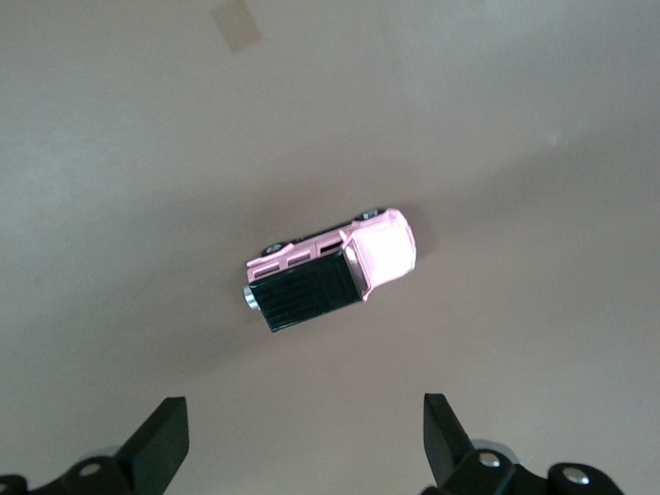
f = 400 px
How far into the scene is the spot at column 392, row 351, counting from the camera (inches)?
around 14.1 inches
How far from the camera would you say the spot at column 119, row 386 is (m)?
around 0.358 metres
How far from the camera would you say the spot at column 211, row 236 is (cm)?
around 31.6 centimetres
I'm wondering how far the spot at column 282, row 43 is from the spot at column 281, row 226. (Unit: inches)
around 5.1 inches
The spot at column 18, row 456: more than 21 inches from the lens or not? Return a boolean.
false
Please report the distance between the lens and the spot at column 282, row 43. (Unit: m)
around 0.273 metres
